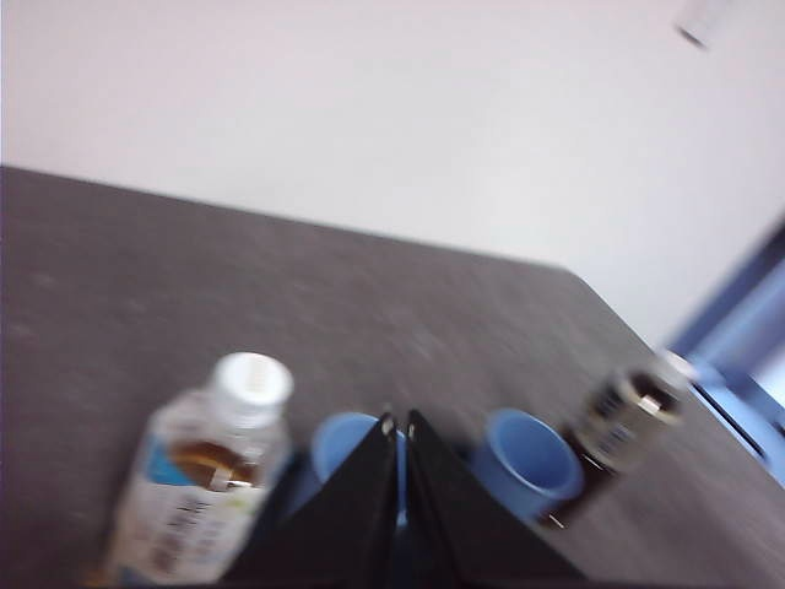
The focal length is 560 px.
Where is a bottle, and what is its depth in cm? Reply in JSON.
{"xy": [635, 405], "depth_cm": 49.0}
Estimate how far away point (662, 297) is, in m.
1.491
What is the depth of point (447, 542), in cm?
7.4
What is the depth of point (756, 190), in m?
1.321
